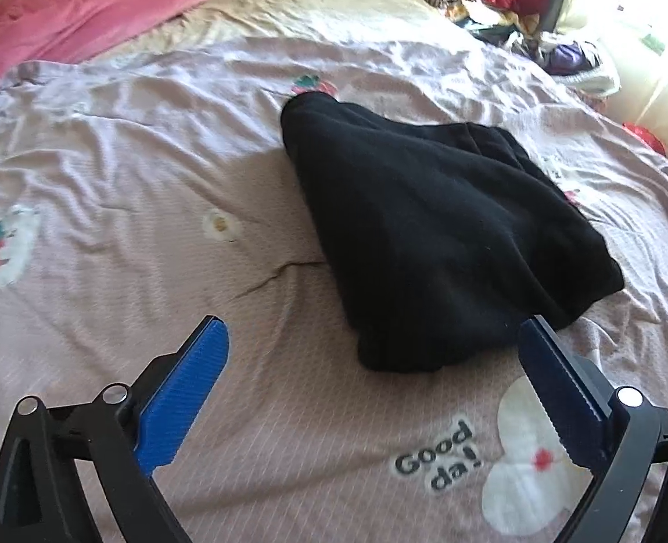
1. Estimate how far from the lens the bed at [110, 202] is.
26.1 cm
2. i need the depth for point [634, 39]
94.3 cm
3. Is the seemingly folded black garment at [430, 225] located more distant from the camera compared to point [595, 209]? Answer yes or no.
no
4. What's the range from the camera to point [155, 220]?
25.5 cm
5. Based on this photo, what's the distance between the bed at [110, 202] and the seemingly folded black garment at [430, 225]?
25.9 cm
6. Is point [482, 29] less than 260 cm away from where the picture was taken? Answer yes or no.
yes
